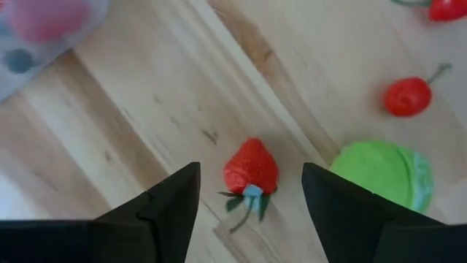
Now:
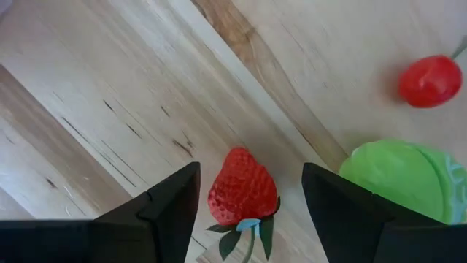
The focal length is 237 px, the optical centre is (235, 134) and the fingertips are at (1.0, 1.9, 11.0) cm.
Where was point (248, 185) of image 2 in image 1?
[256, 164]
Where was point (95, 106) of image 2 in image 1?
[148, 102]
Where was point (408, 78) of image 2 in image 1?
[391, 93]
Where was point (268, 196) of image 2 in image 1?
[271, 174]
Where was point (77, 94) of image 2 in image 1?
[136, 92]
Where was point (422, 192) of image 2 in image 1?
[393, 179]
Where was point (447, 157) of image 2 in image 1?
[415, 154]
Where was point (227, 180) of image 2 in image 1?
[241, 159]
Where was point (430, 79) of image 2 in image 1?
[406, 95]
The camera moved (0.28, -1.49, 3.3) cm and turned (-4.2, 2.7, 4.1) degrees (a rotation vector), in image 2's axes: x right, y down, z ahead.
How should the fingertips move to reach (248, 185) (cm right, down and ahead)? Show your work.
Same point in image 1: (256, 164)
Lens distortion: small
Without the rotation = (256, 164) rotated by (4.2, -2.7, -4.1) degrees = (246, 145)
Parallax in y = 145 − 185 = -40 px
Pixels from centre = 145 − 134 = 11 px
Depth = (focal length × move down − pixels from centre × move ahead) ÷ parallax = (237 × (-1.49) − 11 × 3.3) ÷ (-40) = (-353.13 − 36.3) ÷ (-40) = -389.43 ÷ (-40) = 9.7 cm
Right of the camera = (x − centre x) × depth ÷ focal length = (248 − 235) × 9.7 ÷ 237 = 0.5 cm
Down from the camera = (y − centre y) × depth ÷ focal length = (185 − 134) × 9.7 ÷ 237 = 2.1 cm
Offset = (right, down, depth) − fingertips = (0.5, 2.1, 9.7) − (1.0, 1.9, 11.0) = (-0.5, 0.2, -1.3) cm
Would the fingertips close on that exact spot? yes
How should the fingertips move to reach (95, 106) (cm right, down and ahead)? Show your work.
Same point in image 1: (148, 102)
Lens distortion: small
Without the rotation = (148, 102) rotated by (4.2, -2.7, -4.1) degrees = (131, 90)
Parallax in x = 131 − 95 = 36 px
Pixels from centre = 131 − 235 = -104 px
Depth = (focal length × move right − pixels from centre × move ahead) ÷ parallax = (237 × 0.28 − (-104) × 3.3) ÷ 36 = (66.36 − (-343.2)) ÷ 36 = 409.56 ÷ 36 = 11.4 cm
Right of the camera = (x − centre x) × depth ÷ focal length = (95 − 235) × 11.4 ÷ 237 = -6.7 cm
Down from the camera = (y − centre y) × depth ÷ focal length = (106 − 134) × 11.4 ÷ 237 = -1.3 cm
Offset = (right, down, depth) − fingertips = (-6.7, -1.3, 11.4) − (1.0, 1.9, 11.0) = (-7.7, -3.2, 0.4) cm
Would the fingertips close on that exact spot? no
